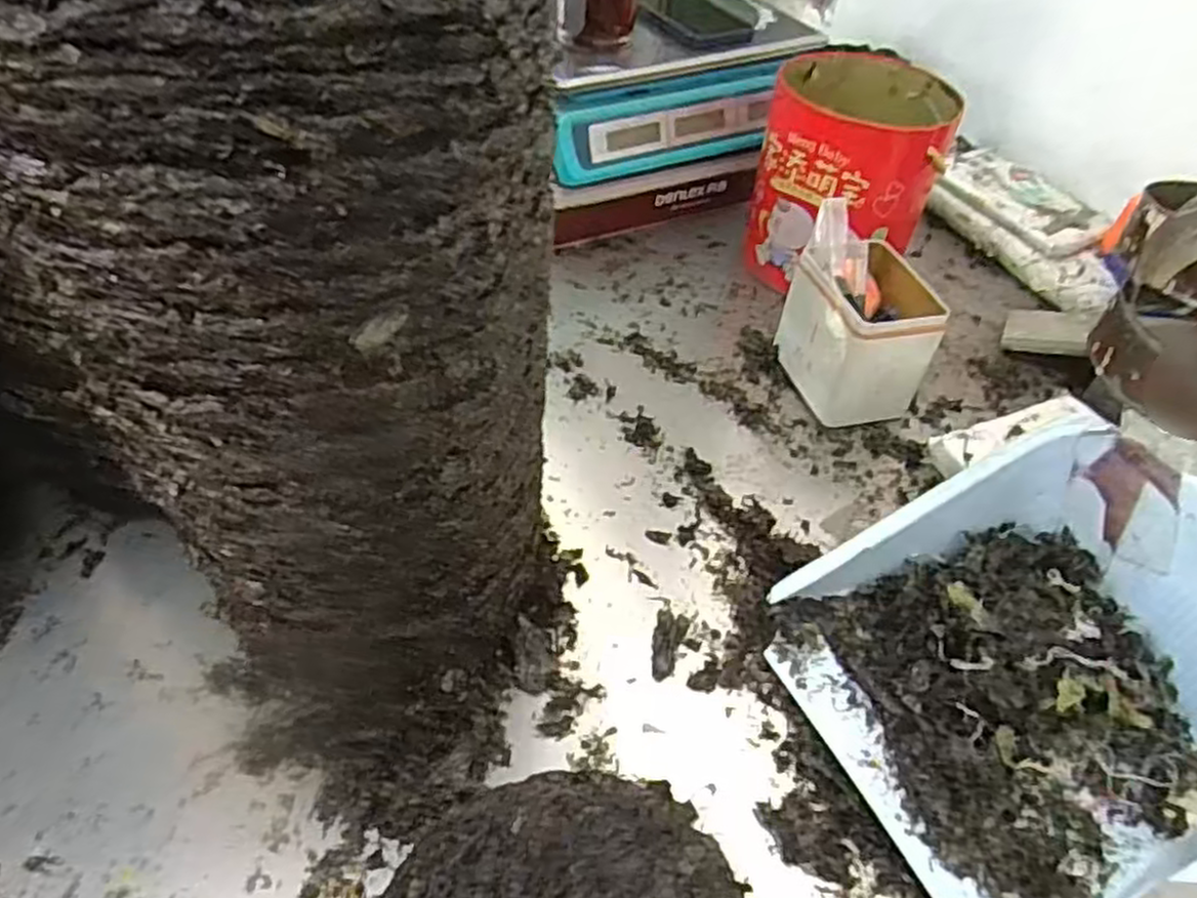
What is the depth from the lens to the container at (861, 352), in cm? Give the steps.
Edges: (866, 242), (866, 424)
Physical span across the line of sight ~ 15.6 cm
Span in pixels = 424 - 242 = 182 px
Focal length ~ 790 px
Distance from the camera = focal length * physical span / span in pixels = 790 * 15.6 / 182 = 67.7 cm
